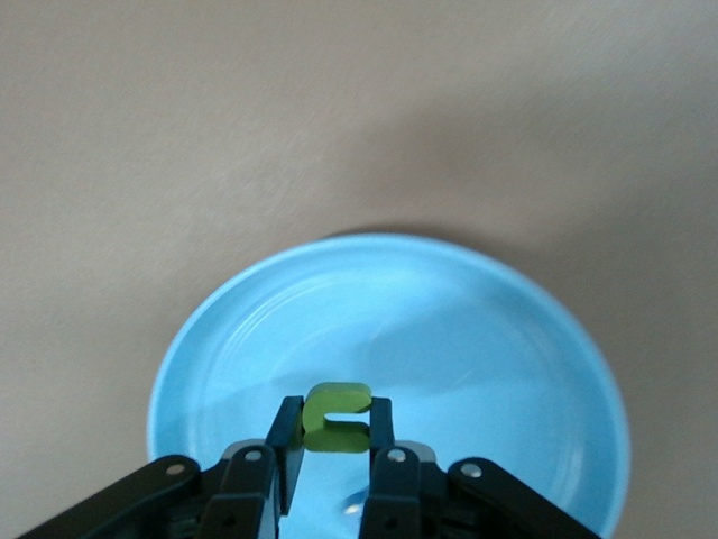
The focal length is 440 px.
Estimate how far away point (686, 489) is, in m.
0.20
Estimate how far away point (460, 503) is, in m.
0.10
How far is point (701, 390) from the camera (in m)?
0.19
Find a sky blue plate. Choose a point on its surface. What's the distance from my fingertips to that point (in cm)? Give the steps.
Where the fingertips would meet: at (335, 438), depth ≈ 16.4 cm
Sky blue plate: at (489, 373), depth ≈ 19.0 cm
Ahead = object depth − fingertip depth = 19.0 − 16.4 = 2.6 cm
Right of the fingertips ≈ 6.6 cm
Down from the fingertips ≈ -1.9 cm
Distance = √(ahead² + right² + down²) = √(2.6² + 6.6² + (-1.9)²) = 7.3 cm
